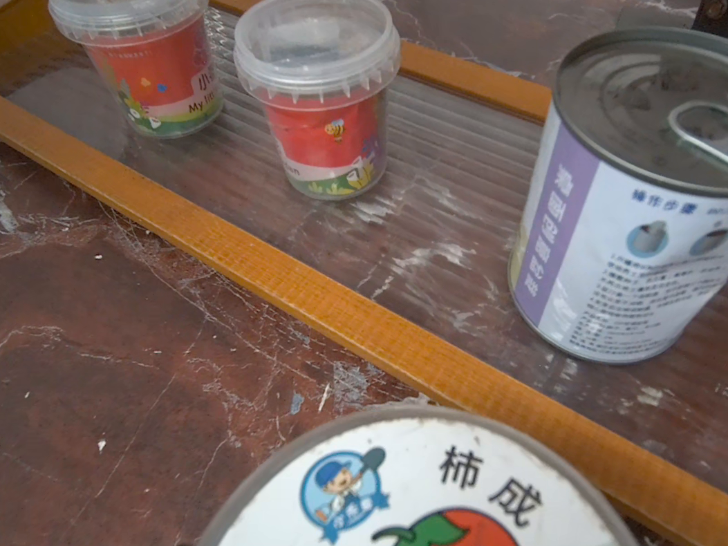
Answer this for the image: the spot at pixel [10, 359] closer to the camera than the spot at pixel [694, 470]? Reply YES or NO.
NO
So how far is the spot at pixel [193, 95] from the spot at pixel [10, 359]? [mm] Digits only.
147
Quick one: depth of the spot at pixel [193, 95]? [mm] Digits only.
265
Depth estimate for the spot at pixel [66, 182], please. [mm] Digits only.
290
